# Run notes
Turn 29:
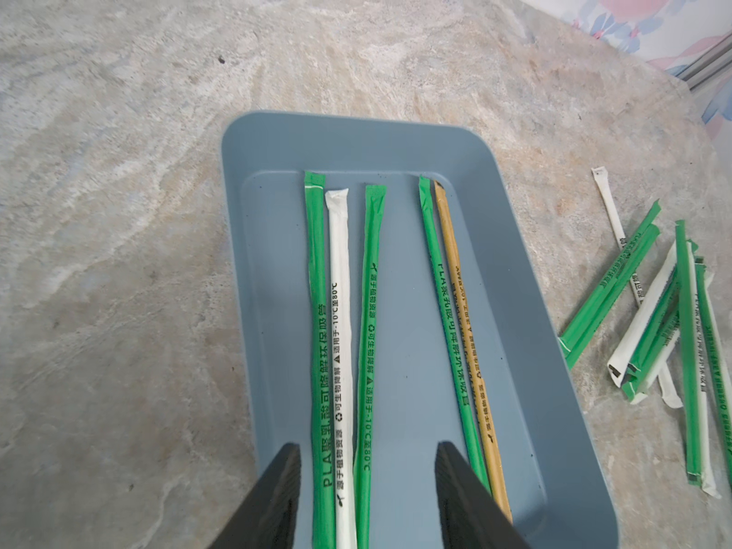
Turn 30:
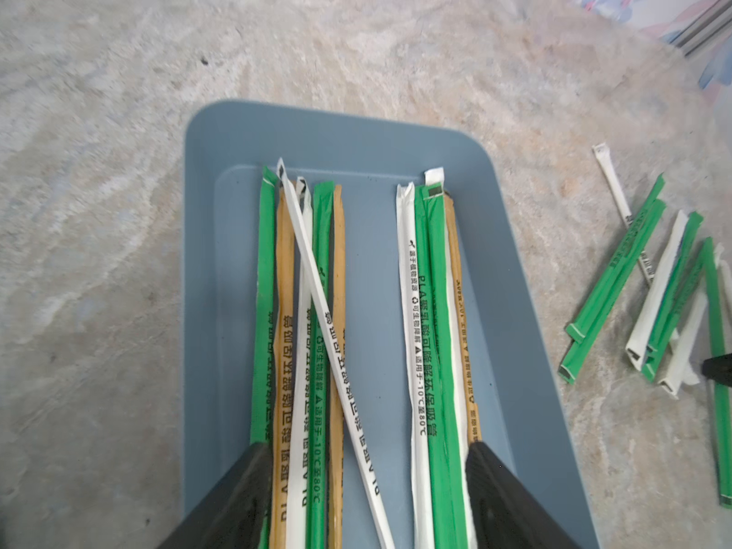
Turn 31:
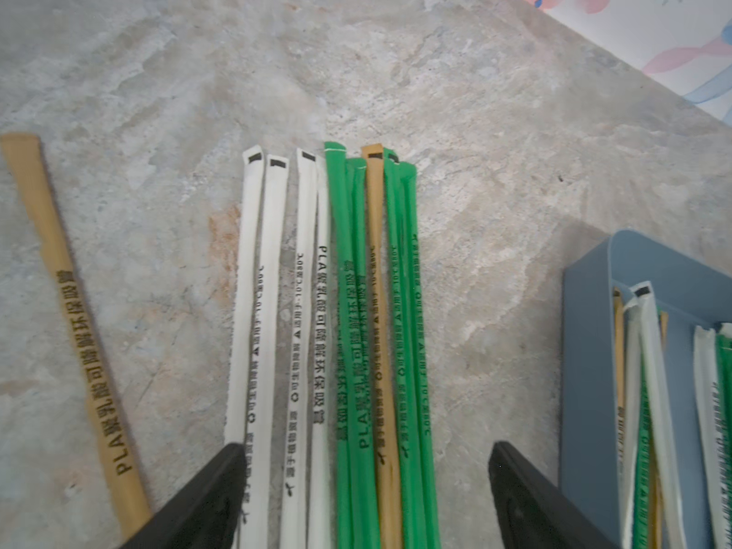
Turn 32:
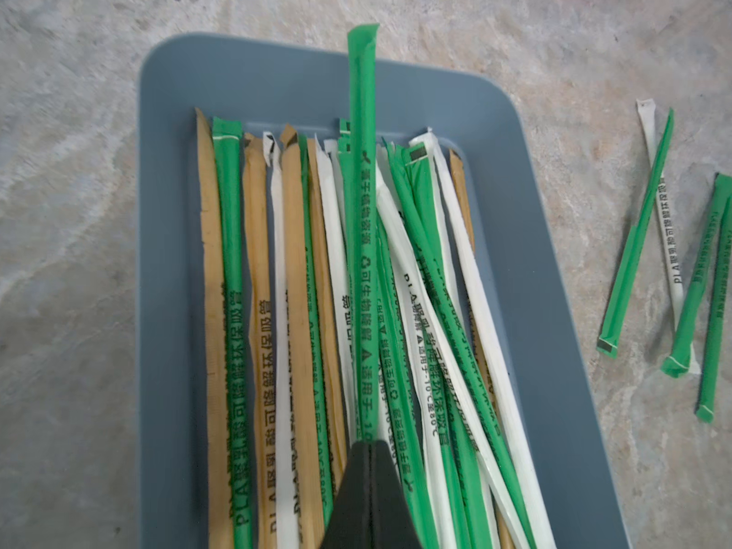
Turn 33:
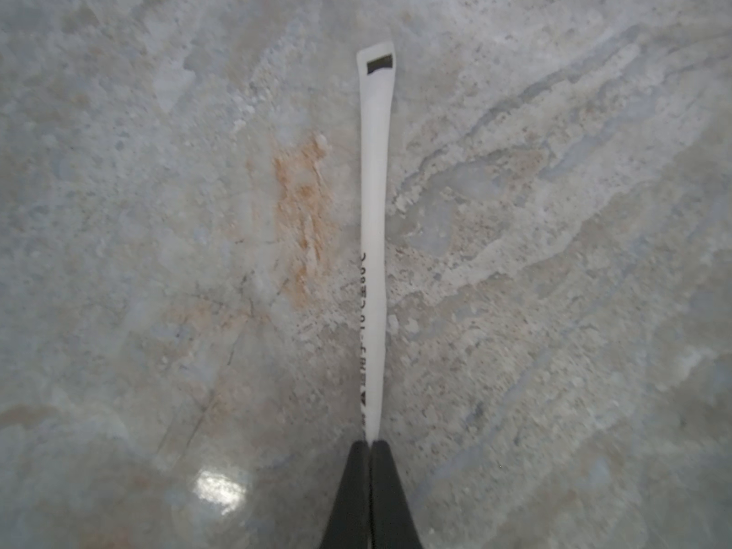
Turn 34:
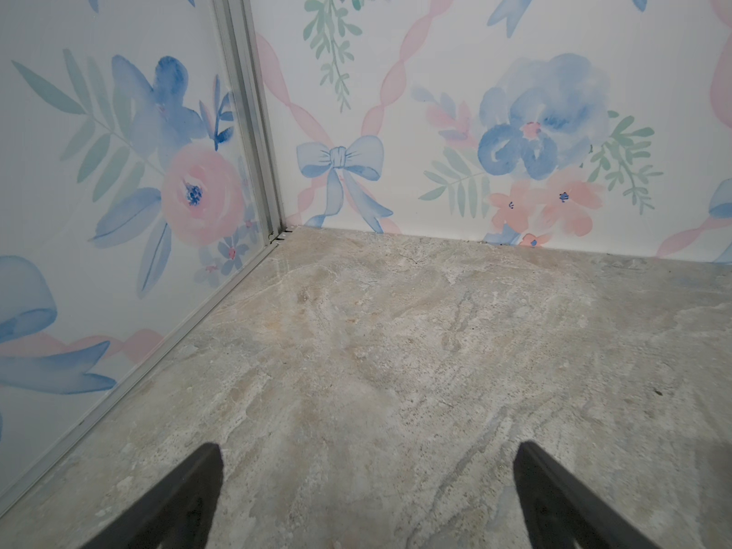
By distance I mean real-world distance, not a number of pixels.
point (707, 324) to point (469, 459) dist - 29.2cm
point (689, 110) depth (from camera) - 34.6cm
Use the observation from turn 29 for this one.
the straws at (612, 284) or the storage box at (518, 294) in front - the storage box
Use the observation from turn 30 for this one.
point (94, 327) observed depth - 14.8cm
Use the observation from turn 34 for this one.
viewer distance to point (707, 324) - 29.6cm
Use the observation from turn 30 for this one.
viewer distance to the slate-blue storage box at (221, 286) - 16.9cm
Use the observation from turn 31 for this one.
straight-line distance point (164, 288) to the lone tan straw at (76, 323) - 3.6cm
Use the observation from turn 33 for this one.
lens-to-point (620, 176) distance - 12.1cm
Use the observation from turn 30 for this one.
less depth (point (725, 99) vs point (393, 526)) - point (393, 526)
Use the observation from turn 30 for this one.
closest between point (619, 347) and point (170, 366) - point (170, 366)
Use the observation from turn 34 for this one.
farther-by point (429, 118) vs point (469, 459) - 21.6cm
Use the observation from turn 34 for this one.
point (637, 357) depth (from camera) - 26.6cm
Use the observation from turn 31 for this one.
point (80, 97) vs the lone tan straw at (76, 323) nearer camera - the lone tan straw at (76, 323)
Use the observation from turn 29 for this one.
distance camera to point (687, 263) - 31.0cm
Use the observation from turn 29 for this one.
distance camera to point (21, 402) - 13.6cm
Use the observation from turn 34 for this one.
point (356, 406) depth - 23.9cm
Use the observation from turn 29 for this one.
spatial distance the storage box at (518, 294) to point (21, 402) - 26.9cm
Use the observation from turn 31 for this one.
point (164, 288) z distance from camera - 15.8cm
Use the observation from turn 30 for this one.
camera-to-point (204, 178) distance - 16.6cm
